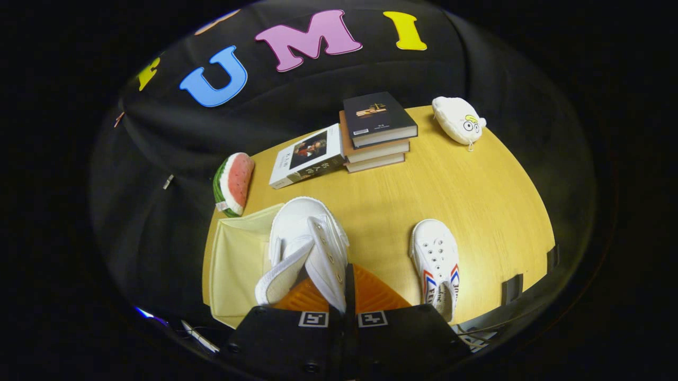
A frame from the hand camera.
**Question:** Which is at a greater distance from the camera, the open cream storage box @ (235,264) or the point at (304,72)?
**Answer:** the point at (304,72)

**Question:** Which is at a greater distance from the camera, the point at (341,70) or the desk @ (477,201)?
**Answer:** the point at (341,70)

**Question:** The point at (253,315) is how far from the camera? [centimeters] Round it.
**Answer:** 6 centimeters

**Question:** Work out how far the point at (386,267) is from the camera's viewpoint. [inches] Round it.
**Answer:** 13 inches

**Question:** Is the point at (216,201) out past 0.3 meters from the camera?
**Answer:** yes

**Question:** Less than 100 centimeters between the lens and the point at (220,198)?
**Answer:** yes

